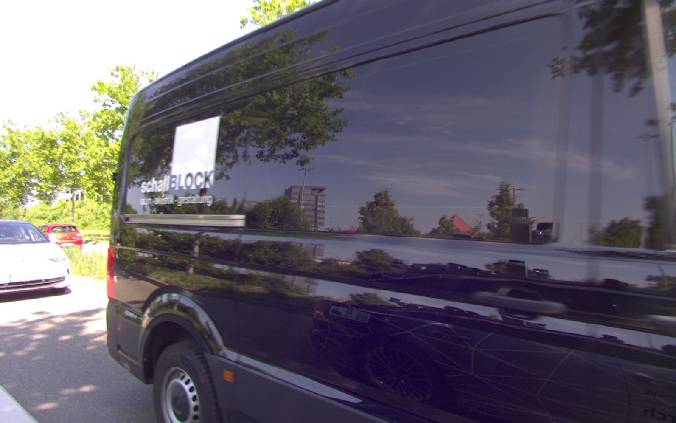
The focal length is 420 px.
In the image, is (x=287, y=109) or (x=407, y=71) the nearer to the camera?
(x=407, y=71)

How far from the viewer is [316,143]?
2.00m

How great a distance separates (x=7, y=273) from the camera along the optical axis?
24.7 feet

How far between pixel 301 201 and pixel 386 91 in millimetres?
624

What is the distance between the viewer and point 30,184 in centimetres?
4734

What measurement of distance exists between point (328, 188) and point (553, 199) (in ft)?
3.01

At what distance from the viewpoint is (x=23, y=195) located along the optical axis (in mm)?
48101

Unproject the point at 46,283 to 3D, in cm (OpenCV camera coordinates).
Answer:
(-566, 136, 794)

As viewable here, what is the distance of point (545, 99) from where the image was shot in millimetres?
1449

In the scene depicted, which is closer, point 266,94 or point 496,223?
point 496,223

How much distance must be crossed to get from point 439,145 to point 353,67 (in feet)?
1.73

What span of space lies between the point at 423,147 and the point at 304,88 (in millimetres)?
770

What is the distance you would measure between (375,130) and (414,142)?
21 cm

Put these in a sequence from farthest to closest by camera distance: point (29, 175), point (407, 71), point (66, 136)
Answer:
point (29, 175)
point (66, 136)
point (407, 71)

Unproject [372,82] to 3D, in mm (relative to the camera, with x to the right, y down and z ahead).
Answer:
(144, -524, 1779)

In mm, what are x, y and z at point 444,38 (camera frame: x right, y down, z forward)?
(392, -623, 1598)

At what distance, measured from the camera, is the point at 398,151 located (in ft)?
5.52

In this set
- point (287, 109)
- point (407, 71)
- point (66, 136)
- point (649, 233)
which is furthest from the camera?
point (66, 136)

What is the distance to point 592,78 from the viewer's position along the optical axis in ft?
4.39

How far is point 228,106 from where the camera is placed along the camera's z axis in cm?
239

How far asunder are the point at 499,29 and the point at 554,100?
36 cm

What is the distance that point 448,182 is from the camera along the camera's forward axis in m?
1.54
